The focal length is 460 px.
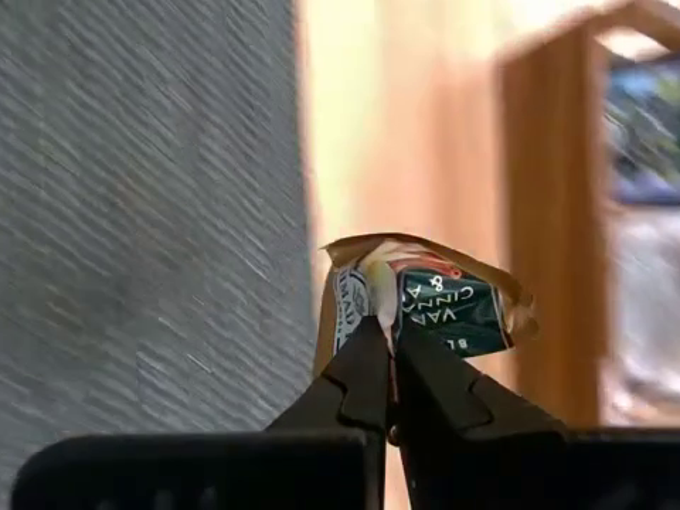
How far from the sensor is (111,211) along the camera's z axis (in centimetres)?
14.2

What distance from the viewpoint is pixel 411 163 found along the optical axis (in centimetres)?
19.3

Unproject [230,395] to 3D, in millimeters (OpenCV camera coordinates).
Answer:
(-36, 47, 152)

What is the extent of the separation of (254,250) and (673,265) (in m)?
0.16

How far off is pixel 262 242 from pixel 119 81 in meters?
0.07

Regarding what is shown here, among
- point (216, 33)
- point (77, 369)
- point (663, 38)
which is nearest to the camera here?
point (77, 369)

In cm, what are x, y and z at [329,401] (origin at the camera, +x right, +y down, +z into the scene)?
(-0.1, 2.1, 6.5)

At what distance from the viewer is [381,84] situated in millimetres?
191

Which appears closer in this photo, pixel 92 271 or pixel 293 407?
pixel 293 407

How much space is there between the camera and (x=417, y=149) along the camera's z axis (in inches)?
7.70

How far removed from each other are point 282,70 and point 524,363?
0.16 m

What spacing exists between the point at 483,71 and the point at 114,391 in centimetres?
20.3

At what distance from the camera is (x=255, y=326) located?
0.16 metres

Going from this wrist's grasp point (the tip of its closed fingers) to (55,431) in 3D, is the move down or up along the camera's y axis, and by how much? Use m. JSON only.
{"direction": "down", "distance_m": 0.031}

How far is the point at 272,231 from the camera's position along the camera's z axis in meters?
0.16

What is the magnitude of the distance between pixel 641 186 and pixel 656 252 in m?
0.03

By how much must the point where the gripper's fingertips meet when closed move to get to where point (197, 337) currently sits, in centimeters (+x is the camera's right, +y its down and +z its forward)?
(-5.9, 0.8, 4.1)

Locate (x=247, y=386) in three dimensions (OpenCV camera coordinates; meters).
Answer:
(-0.031, 0.044, 0.155)

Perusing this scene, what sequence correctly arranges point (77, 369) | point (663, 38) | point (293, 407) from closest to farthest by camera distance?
1. point (293, 407)
2. point (77, 369)
3. point (663, 38)

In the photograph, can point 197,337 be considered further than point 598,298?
No

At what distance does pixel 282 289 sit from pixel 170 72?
0.08 meters

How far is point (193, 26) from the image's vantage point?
159 mm

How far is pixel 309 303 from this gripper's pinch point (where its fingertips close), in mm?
64

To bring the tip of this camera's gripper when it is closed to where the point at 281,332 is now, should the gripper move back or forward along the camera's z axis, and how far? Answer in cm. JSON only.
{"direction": "forward", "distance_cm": 5.3}

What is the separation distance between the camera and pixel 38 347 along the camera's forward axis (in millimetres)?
131

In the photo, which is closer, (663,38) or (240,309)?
(240,309)

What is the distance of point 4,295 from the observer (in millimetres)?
129
